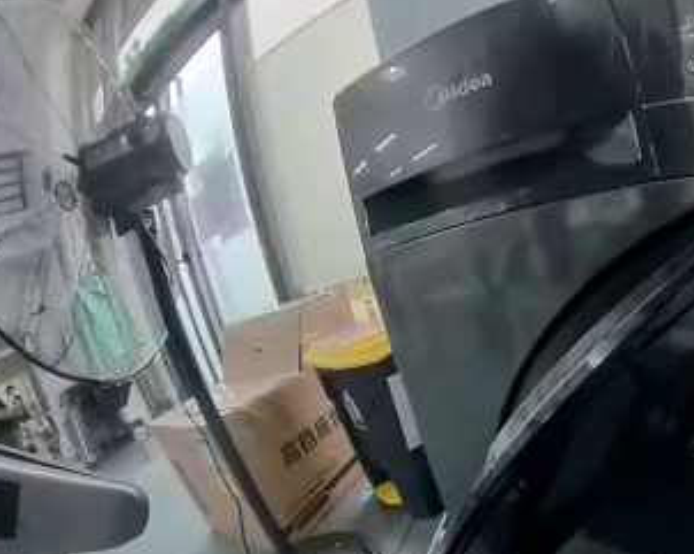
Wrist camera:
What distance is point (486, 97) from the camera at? 208 millimetres
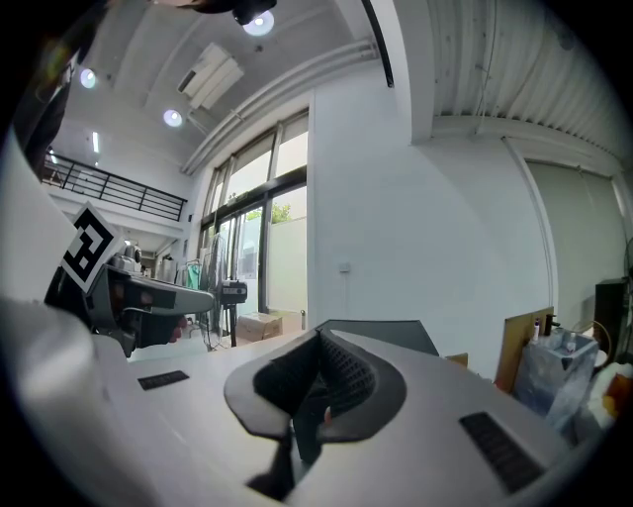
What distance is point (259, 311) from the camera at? 2142 millimetres
